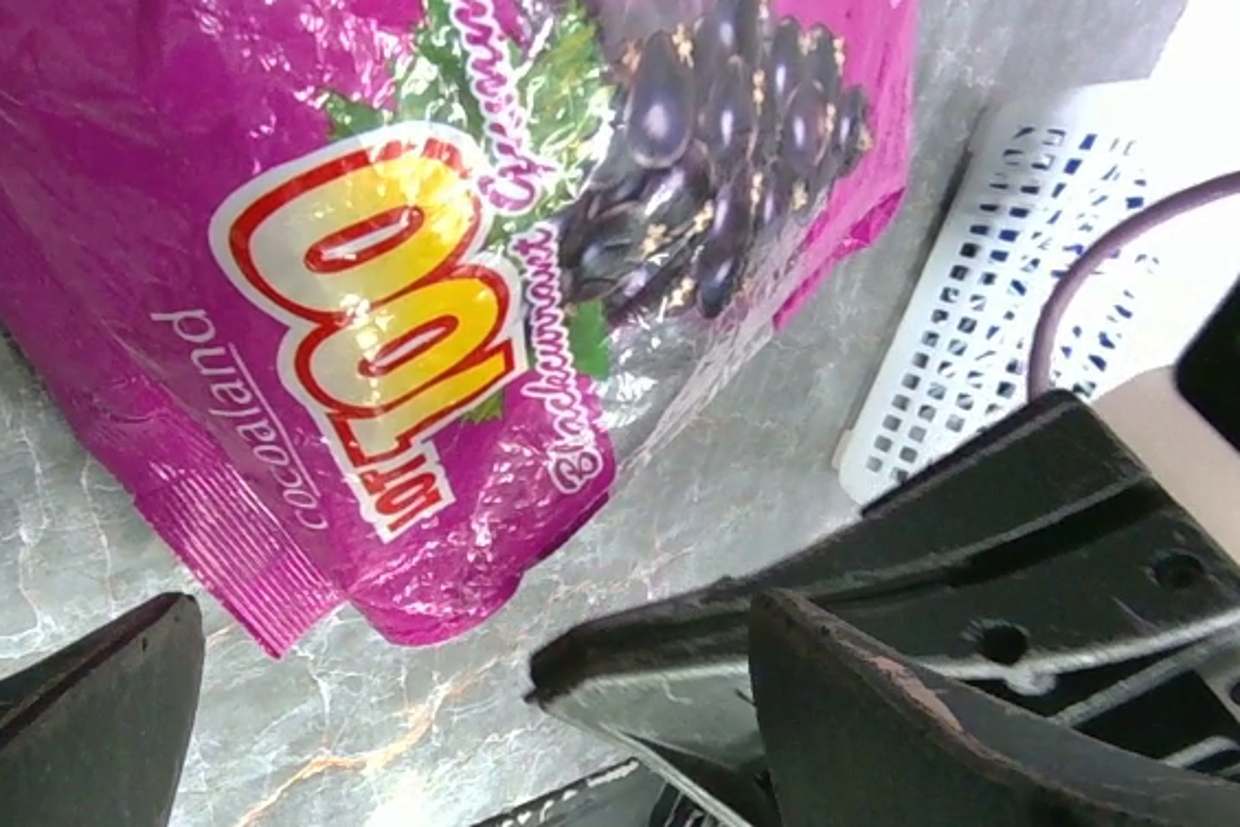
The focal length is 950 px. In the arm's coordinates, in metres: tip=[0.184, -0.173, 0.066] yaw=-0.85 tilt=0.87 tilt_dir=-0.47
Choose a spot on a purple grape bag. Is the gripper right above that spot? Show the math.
Purple grape bag: at (387, 220)
Going straight down, the gripper lands at: (422, 581)
Error right in the picture ≈ -0.015 m
Error up in the picture ≈ 0.066 m
Picture right, in the arm's axes = (cos(yaw), sin(yaw)) = (cos(-0.85), sin(-0.85)) = (0.660, -0.751)
Picture up, in the arm's axes = (-sin(yaw), cos(yaw)) = (0.751, 0.660)
Move = error right * picture right + error up * picture up = -0.015 * (0.660, -0.751) + 0.066 * (0.751, 0.660) = (0.040, 0.055) m
New position = tip + move = (0.184, -0.173) + (0.040, 0.055) = (0.224, -0.118) m
Length of the move = sqrt(0.040^2 + 0.055^2) = 0.068 m
Lined up (within 0.02 m)? 0.068 >= 0.02, so no
